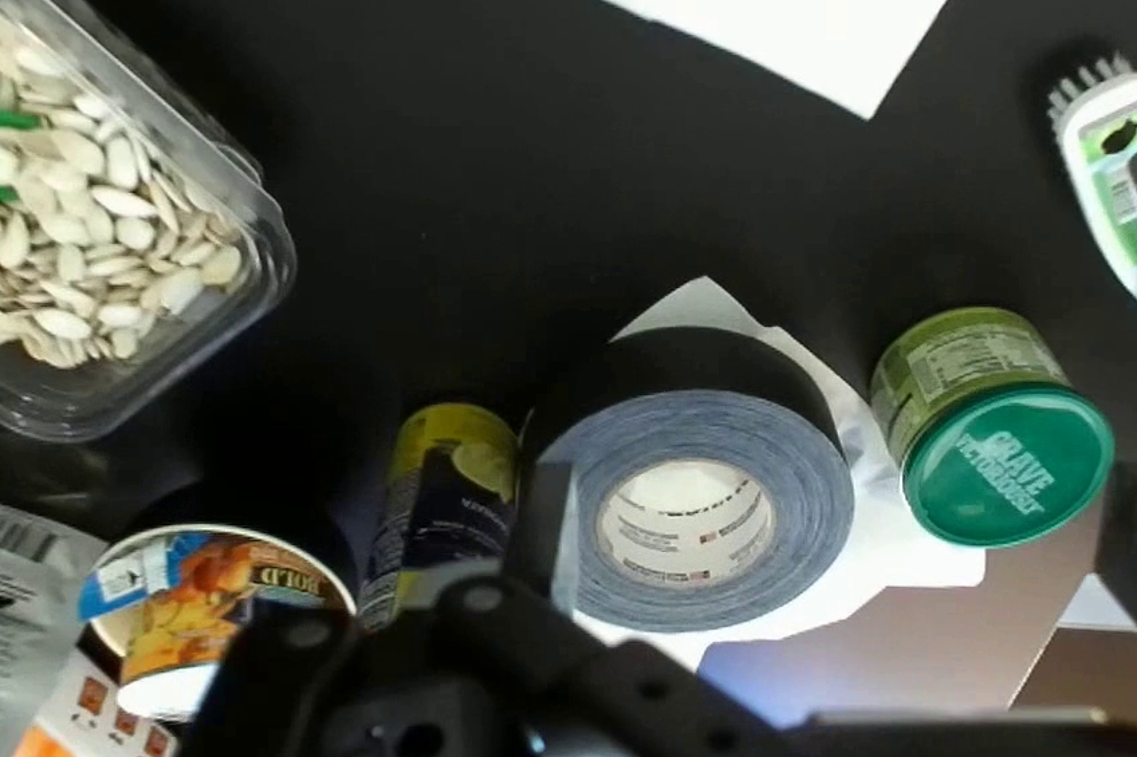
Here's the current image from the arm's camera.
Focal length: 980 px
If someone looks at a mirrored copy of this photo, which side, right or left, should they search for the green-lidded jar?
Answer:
Left.
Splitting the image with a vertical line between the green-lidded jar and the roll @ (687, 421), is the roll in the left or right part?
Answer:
Left.
